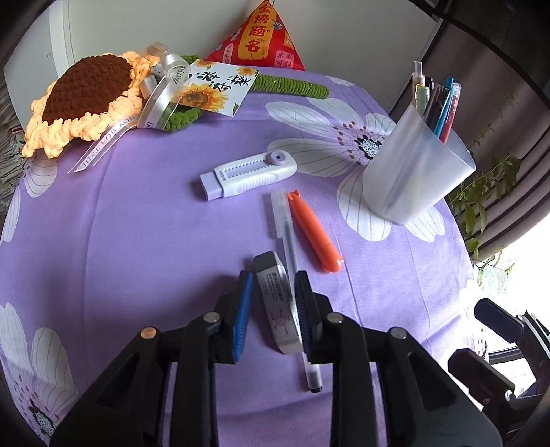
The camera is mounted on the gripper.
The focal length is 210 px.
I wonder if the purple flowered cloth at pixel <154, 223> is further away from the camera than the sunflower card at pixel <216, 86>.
no

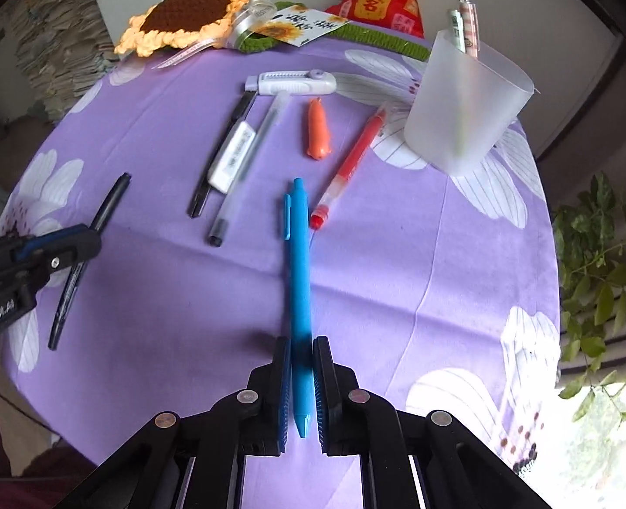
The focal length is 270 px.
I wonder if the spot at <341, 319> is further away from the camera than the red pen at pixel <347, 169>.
no

